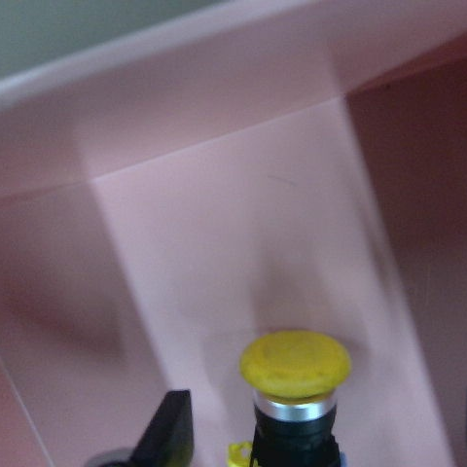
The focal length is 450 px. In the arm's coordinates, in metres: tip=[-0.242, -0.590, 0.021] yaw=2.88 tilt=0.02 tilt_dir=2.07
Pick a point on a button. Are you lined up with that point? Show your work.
Button: at (293, 375)
Where the gripper would land: (326, 397)
Error right in the image ≈ -0.011 m
Error up in the image ≈ 0.016 m
Image right, in the arm's axes = (cos(yaw), sin(yaw)) = (cos(2.88), sin(2.88)) = (-0.966, 0.259)
Image up, in the arm's axes = (-sin(yaw), cos(yaw)) = (-0.259, -0.966)
Move = error right × image right + error up × image up = -0.011 × (-0.966, 0.259) + 0.016 × (-0.259, -0.966) = (0.006, -0.018) m
New position = tip + move = (-0.242, -0.590) + (0.006, -0.018) = (-0.236, -0.608) m
Distance to move = √(0.006² + (-0.018)²) = 0.019 m
Lined up (within 0.02 m)? 0.019 < 0.02, so yes
